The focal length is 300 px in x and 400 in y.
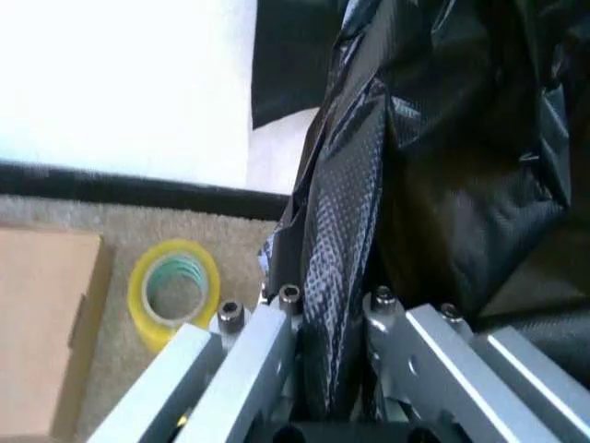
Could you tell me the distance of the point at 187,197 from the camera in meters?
0.505

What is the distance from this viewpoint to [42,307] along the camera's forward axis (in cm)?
33.0

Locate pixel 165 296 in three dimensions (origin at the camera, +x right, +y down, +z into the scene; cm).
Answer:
(-18.7, 7.9, 43.3)

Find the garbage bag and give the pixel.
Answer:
(369, 212)

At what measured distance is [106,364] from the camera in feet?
1.239

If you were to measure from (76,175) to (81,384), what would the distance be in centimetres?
24.5

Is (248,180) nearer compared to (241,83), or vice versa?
(241,83)

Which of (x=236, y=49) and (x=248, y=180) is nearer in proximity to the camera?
(x=236, y=49)

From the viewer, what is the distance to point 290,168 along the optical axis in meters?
0.490

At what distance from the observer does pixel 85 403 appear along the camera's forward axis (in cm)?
35.3

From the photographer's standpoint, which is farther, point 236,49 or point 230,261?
point 230,261

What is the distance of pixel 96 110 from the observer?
40.7cm

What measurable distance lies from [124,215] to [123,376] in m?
0.190

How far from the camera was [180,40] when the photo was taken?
1.164 ft

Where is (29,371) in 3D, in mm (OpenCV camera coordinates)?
(-271, 113, 304)

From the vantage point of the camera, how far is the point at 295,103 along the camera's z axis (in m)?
0.342

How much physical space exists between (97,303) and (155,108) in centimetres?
20.8

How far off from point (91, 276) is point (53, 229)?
0.228 feet
